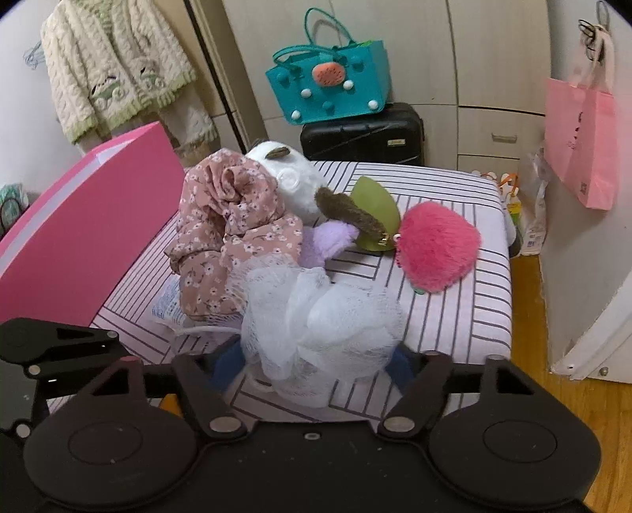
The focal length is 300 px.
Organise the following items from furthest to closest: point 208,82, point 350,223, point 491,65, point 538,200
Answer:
1. point 208,82
2. point 538,200
3. point 491,65
4. point 350,223

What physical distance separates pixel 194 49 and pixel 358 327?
4.084 ft

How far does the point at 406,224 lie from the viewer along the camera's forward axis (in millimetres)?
179

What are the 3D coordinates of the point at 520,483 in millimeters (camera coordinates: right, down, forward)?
(40, 40, 34)

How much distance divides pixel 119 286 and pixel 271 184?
211mm

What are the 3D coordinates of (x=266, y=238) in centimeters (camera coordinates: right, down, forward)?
(-2.4, -1.8, 15.5)

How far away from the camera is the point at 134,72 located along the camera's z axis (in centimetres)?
70.7

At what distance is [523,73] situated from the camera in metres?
0.560

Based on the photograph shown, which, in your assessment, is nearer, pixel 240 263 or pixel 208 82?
pixel 240 263

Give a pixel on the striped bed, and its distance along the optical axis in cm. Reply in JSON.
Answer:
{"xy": [454, 316], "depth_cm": 16.2}

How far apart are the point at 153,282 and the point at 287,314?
182mm

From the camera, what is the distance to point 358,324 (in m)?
0.121

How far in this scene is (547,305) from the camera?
2.417ft

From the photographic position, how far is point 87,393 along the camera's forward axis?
6.0 cm

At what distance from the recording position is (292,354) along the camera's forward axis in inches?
4.72

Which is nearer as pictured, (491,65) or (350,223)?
(350,223)

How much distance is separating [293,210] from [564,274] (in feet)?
2.872

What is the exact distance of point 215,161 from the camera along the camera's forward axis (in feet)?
0.557
